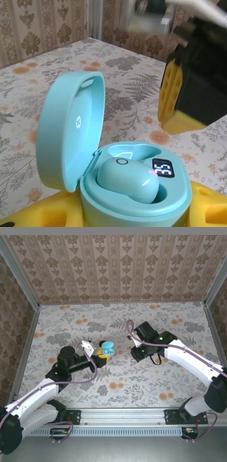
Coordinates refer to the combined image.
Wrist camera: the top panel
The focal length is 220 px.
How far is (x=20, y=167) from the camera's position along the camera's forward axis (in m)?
0.350

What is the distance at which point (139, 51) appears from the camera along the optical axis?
828mm

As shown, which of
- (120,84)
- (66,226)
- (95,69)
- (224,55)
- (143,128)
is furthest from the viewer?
(95,69)

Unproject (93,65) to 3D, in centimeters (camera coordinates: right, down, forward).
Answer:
(-5.9, -14.3, 65.6)

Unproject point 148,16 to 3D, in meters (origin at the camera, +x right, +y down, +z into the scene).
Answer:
(0.024, -0.067, 0.149)

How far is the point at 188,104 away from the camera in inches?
6.90

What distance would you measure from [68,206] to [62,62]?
24.47 inches

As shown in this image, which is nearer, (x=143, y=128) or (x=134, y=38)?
(x=143, y=128)

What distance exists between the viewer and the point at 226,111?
0.179 meters

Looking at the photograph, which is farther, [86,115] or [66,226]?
[86,115]

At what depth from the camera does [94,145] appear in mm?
105

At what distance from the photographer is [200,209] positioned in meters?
0.065

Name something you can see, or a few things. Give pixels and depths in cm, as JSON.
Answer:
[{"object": "small lit display", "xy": [163, 168], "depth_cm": 8.5}, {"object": "seated earbud", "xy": [128, 180], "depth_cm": 6.7}, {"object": "charging case", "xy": [118, 188], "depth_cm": 6.6}]

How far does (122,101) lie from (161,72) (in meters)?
0.212

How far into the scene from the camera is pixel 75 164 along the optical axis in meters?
0.084

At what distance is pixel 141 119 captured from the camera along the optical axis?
46.9 cm

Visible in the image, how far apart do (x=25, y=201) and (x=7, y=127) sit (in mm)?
166

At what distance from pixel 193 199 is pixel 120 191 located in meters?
0.025
